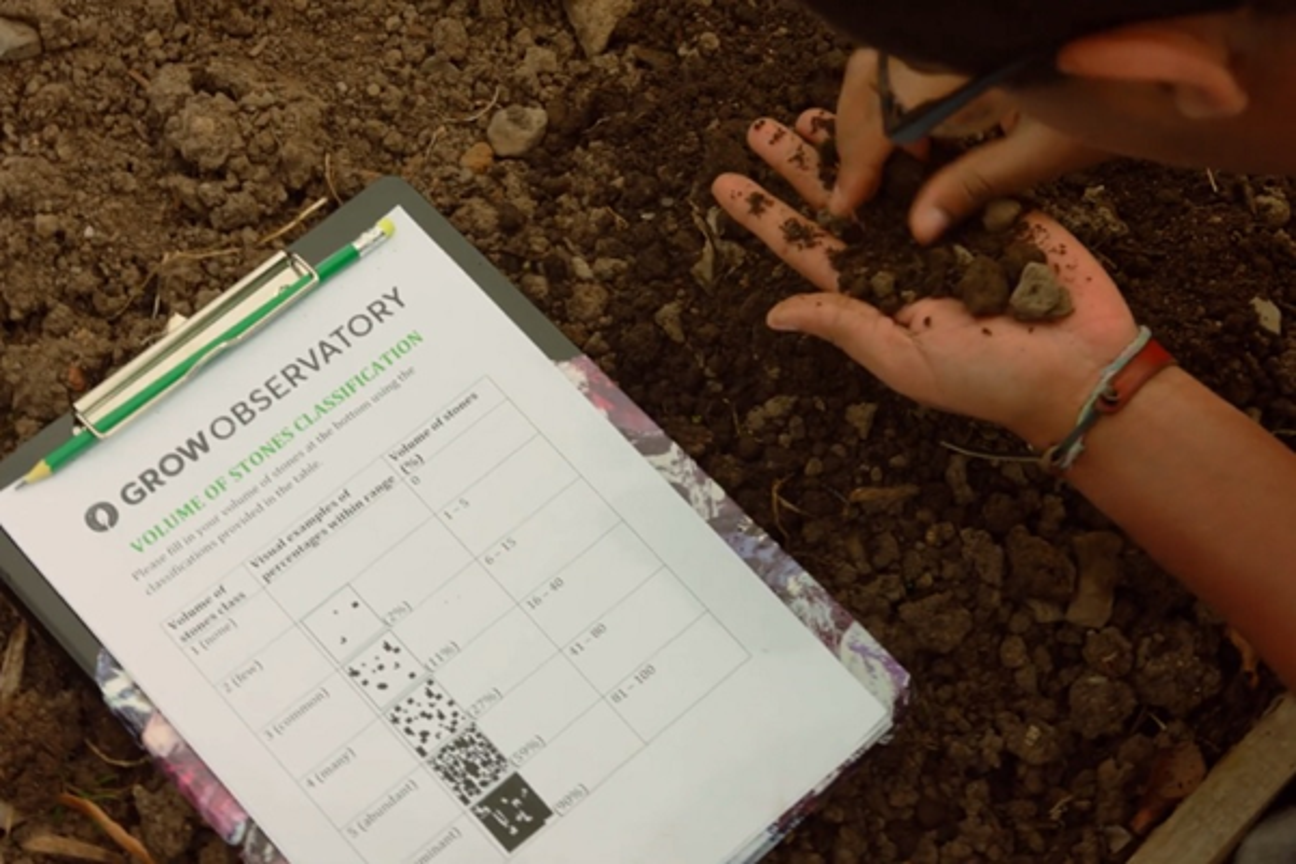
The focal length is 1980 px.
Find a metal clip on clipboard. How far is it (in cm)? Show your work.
Position in the image: (195, 339)
Edge pixels: (78, 423), (305, 261)
Span in pixels = √((305 − 78)² + (423 − 261)²) = 279 px
True span ≈ 11.8 cm
Distance = focal length × true span ÷ span in pixels = 1980 × 11.8 ÷ 279 = 83.7 cm
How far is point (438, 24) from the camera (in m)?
0.92
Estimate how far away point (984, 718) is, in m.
0.85
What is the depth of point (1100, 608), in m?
0.86
